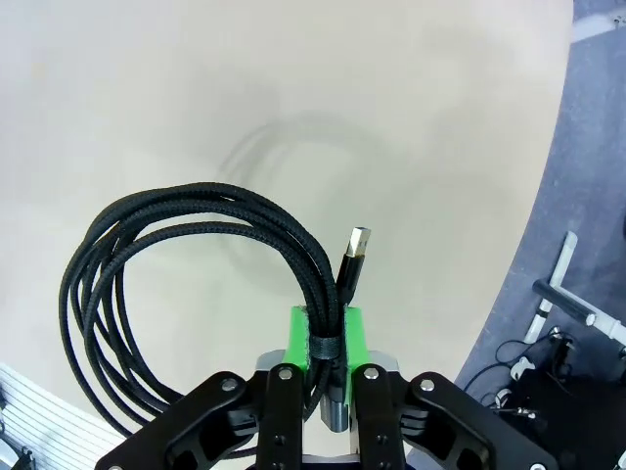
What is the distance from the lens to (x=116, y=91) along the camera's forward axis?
23.7 cm

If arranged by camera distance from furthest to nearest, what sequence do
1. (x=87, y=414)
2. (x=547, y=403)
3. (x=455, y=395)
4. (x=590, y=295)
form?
1. (x=590, y=295)
2. (x=547, y=403)
3. (x=87, y=414)
4. (x=455, y=395)

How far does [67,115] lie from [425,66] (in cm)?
30.1

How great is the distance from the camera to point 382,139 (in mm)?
254

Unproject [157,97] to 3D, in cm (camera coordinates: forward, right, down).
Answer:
(24.1, -12.2, -11.5)

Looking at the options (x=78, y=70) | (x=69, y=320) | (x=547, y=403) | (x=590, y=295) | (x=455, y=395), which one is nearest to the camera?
(x=455, y=395)

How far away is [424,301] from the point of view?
284 mm

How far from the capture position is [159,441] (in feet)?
0.245

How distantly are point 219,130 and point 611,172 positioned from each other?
1631mm

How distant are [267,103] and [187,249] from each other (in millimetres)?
128

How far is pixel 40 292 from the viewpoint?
272 millimetres

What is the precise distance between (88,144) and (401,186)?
25.9 cm

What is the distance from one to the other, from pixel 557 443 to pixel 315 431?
1.206 m

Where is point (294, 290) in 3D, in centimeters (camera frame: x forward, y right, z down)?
(27.8, -1.6, 3.6)

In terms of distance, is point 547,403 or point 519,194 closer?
point 519,194

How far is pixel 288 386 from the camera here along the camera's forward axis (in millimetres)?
96

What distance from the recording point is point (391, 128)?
0.253 m

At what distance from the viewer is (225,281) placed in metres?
0.275

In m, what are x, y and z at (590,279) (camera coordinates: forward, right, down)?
(1.229, 1.225, 0.154)

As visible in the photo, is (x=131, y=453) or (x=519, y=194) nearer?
(x=131, y=453)

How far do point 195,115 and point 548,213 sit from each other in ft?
4.412

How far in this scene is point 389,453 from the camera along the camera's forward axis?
0.073 metres

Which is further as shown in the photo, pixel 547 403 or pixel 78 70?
pixel 547 403
